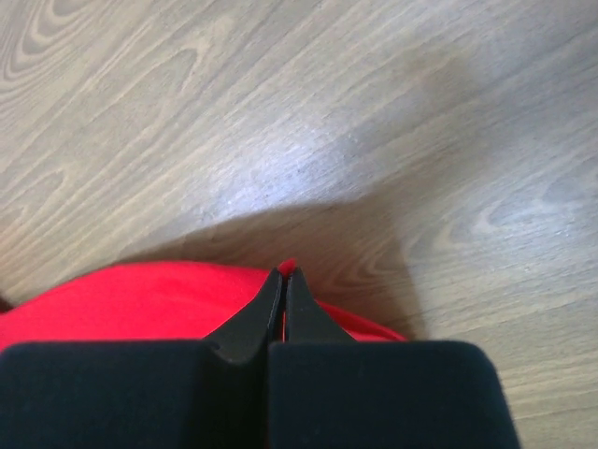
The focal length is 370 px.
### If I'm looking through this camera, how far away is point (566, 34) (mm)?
153 mm

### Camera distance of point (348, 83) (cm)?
18.8 cm

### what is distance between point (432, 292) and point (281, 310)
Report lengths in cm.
13.4 cm

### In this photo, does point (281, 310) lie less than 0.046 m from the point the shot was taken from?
no

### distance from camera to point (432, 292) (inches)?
8.4 in

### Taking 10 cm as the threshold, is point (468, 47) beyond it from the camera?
yes

